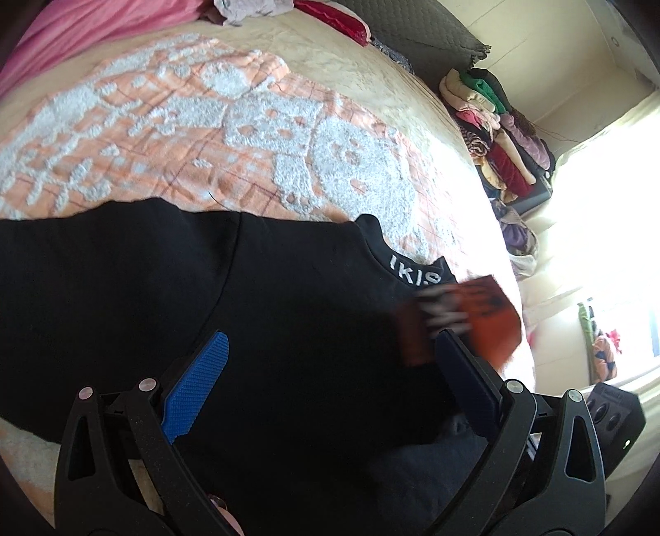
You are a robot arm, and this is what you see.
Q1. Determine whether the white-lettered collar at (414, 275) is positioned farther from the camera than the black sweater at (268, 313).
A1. Yes

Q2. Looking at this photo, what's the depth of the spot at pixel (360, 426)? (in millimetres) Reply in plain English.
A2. The distance between the lens and the spot at pixel (360, 426) is 157 millimetres.

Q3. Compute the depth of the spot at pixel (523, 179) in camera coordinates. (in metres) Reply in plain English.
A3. Measured from the camera, the spot at pixel (523, 179) is 1.313 metres away.

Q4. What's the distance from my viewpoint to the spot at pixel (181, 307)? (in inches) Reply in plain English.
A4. The spot at pixel (181, 307) appears at a camera distance of 4.7 inches.

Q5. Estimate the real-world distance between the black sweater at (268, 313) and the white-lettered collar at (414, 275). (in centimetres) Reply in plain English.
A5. The direct distance between the black sweater at (268, 313) and the white-lettered collar at (414, 275) works out to 16.8 centimetres.

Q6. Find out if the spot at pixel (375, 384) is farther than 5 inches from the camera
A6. Yes

